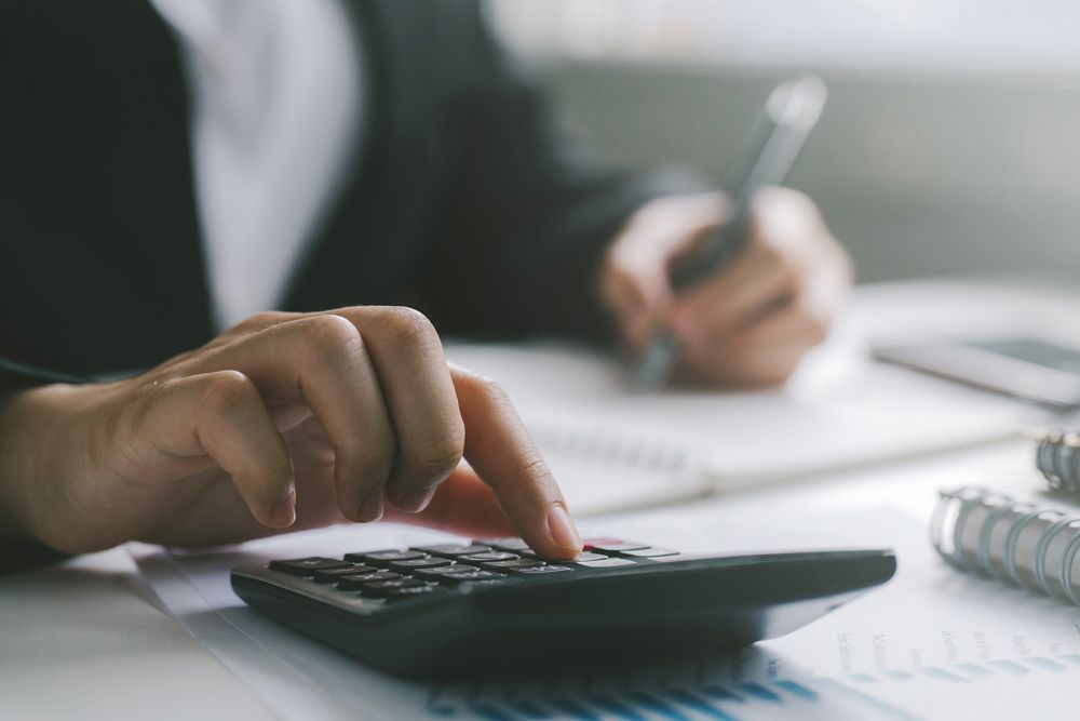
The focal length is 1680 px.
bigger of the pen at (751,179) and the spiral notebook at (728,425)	the spiral notebook
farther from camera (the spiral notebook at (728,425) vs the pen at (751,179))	the pen
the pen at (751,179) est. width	1 cm
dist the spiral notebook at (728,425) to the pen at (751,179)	14 cm
